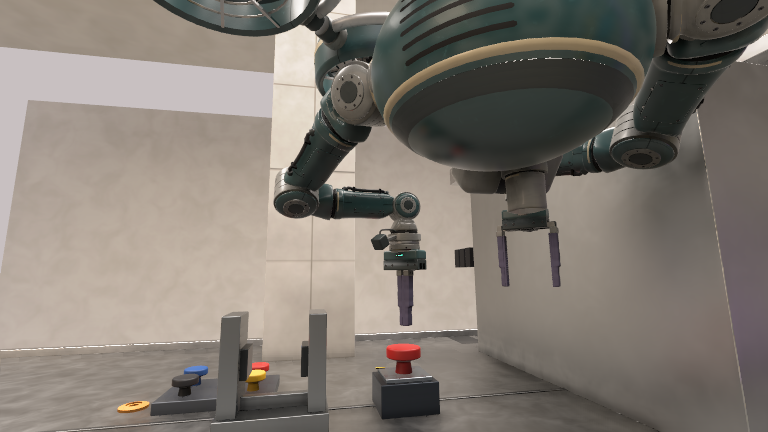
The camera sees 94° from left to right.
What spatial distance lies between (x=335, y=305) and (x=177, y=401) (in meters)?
0.53

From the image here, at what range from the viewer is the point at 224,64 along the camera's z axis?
4799 millimetres

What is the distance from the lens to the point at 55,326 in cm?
537.4

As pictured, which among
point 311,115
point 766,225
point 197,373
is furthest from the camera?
point 311,115

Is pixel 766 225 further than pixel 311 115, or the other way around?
pixel 311 115

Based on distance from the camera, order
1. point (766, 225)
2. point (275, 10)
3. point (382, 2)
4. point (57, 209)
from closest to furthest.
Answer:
1. point (275, 10)
2. point (766, 225)
3. point (382, 2)
4. point (57, 209)

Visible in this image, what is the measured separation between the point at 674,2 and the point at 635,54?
69 millimetres

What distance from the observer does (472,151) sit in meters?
0.37

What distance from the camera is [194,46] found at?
441.8 cm

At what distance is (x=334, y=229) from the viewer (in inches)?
46.67

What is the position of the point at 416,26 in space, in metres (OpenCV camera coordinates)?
(0.028, -0.163, 0.309)

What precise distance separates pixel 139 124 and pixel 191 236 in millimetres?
2108

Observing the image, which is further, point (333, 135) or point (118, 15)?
point (118, 15)

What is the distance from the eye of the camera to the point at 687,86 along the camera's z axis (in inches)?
15.94

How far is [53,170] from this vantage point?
5700 mm

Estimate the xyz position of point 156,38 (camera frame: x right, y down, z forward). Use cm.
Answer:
(-269.6, -210.3, 426.2)

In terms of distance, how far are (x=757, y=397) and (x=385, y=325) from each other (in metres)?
6.14

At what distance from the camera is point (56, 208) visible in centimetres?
562.4

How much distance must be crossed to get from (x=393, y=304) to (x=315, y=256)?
18.023ft

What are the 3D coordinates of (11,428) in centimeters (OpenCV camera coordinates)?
(-64.2, 36.6, 62.0)

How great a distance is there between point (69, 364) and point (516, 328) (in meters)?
1.31

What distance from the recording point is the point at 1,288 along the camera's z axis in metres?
5.32

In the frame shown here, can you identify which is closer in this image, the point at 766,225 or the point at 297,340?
the point at 766,225
